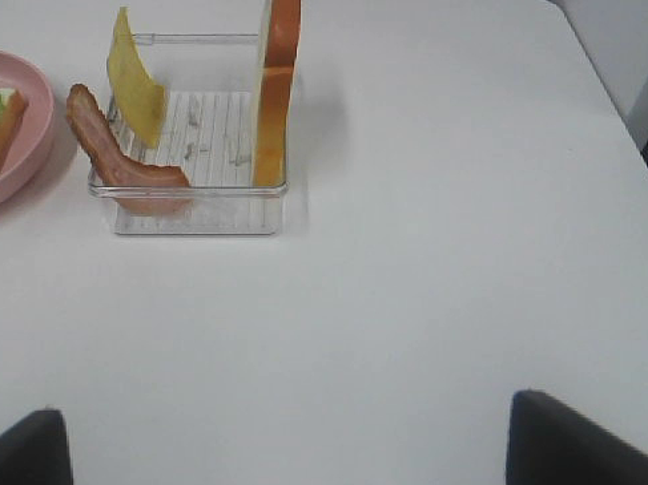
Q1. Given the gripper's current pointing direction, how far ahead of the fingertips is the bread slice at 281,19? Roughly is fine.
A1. Still 34 cm.

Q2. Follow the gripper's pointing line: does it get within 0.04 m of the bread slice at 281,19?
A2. No

